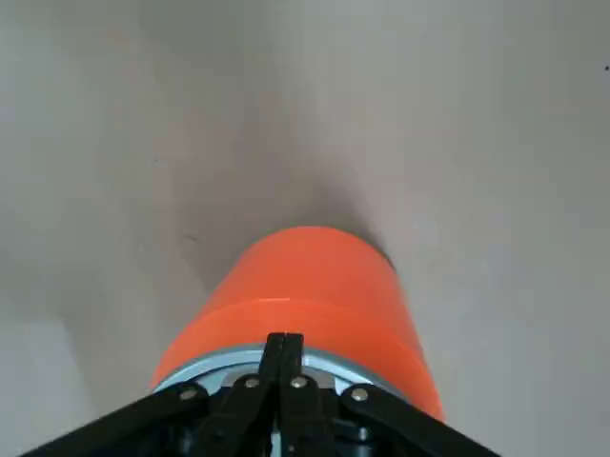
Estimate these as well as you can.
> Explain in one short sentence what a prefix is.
A prefix is a group of letters added to the start of a word to change its meaning.
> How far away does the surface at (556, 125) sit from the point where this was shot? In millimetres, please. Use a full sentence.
The surface at (556, 125) lies at roughly 316 mm from the camera.
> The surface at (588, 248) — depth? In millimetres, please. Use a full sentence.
Relative to the camera, the surface at (588, 248) sits at a depth of 340 mm.
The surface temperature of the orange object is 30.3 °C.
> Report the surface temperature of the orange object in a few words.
30.3 °C
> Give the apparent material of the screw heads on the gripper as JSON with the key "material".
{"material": "metal"}
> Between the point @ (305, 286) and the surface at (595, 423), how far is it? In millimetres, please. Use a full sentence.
The segment joining the surface at (595, 423) and the point @ (305, 286) has a length of 385 mm.
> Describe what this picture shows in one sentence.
A black gripper is in front of a rounded orange object with a silvery rim, against a plain pale grey surface.
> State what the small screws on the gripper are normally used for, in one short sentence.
They are used to fasten parts together.
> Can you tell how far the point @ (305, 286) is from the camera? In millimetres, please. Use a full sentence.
The estimated depth of the point @ (305, 286) from the camera is 216 mm.
